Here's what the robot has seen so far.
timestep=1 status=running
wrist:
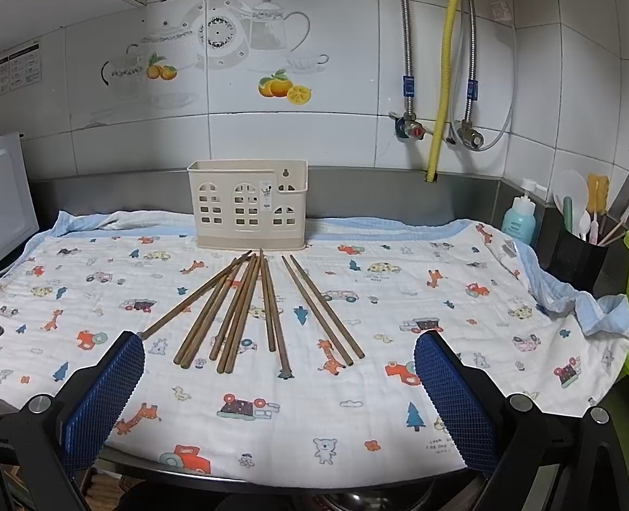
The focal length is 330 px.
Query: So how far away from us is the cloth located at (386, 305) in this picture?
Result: In this image, the depth of the cloth located at (386, 305) is roughly 446 mm.
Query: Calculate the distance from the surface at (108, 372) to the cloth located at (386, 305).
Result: The actual distance between the surface at (108, 372) and the cloth located at (386, 305) is close to 402 mm.
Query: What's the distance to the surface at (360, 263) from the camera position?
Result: Along the camera's viewing axis, the surface at (360, 263) is 543 mm out.
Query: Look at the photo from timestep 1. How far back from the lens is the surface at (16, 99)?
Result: The photo places the surface at (16, 99) at a depth of 482 mm.
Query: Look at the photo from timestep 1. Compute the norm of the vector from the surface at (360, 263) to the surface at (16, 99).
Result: From the surface at (360, 263) to the surface at (16, 99) it is 865 mm.
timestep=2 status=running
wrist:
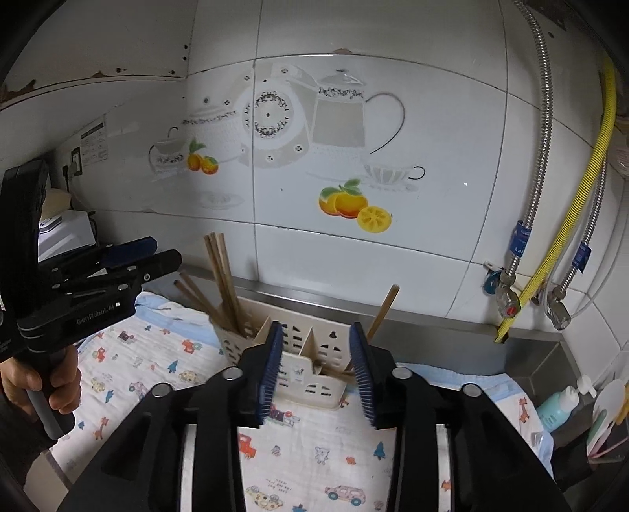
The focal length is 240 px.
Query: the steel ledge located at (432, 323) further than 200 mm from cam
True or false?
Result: true
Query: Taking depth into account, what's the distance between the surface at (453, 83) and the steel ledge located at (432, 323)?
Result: Between the surface at (453, 83) and the steel ledge located at (432, 323), the distance is 350 mm.
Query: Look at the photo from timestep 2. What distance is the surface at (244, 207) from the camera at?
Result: Judging by eye, the surface at (244, 207) is 353 mm from the camera.
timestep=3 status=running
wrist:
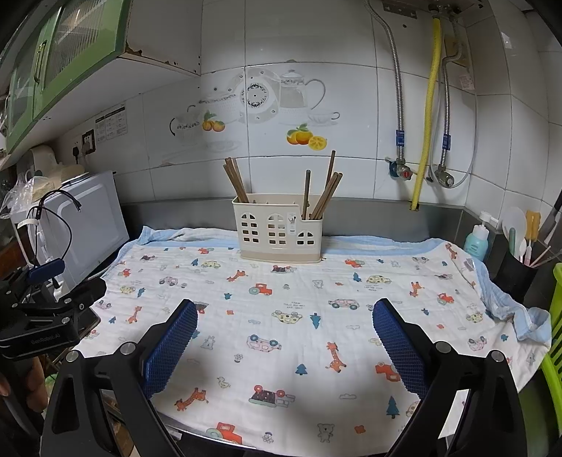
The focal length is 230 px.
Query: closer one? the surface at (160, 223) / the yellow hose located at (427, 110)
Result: From the camera's viewpoint, the closer of the surface at (160, 223) and the yellow hose located at (427, 110) is the yellow hose located at (427, 110).
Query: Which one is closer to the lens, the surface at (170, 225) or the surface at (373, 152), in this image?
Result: Between the surface at (170, 225) and the surface at (373, 152), the lens is nearest to the surface at (373, 152).
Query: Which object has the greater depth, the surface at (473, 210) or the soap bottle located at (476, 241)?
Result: Looking at the surface at (473, 210) and the soap bottle located at (476, 241), the one further back is the surface at (473, 210).
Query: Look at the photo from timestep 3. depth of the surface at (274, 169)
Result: Relative to the camera, the surface at (274, 169) sits at a depth of 576 mm.
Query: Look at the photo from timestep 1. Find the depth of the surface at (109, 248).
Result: The surface at (109, 248) lies at roughly 540 mm from the camera.
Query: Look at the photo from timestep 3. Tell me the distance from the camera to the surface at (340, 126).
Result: The camera sees the surface at (340, 126) at a depth of 507 mm.
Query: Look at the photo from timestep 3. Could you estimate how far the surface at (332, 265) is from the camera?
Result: The surface at (332, 265) lies at roughly 498 mm from the camera.
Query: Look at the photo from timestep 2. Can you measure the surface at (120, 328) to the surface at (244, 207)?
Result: The estimated distance from the surface at (244, 207) to the surface at (120, 328) is 414 mm.
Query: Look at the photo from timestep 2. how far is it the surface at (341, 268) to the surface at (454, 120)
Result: The distance of the surface at (341, 268) from the surface at (454, 120) is about 266 mm.
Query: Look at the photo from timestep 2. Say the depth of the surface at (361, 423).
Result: Along the camera's viewing axis, the surface at (361, 423) is 313 mm out.
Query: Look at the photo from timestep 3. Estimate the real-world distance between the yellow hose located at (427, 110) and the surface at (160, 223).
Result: The segment joining the yellow hose located at (427, 110) and the surface at (160, 223) has a length of 819 mm.
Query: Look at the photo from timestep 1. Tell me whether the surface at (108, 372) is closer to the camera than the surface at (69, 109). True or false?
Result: true
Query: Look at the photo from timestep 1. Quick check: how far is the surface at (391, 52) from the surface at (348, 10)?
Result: Measured in 3D, the distance from the surface at (391, 52) to the surface at (348, 10) is 117 mm.
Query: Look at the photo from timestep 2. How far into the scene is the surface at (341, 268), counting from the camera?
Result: Judging by eye, the surface at (341, 268) is 366 mm from the camera.
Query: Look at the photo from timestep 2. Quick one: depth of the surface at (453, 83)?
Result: The surface at (453, 83) sits 189 mm from the camera.
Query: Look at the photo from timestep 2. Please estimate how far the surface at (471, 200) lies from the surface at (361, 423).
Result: A string stretched from the surface at (471, 200) to the surface at (361, 423) would measure 358 mm.
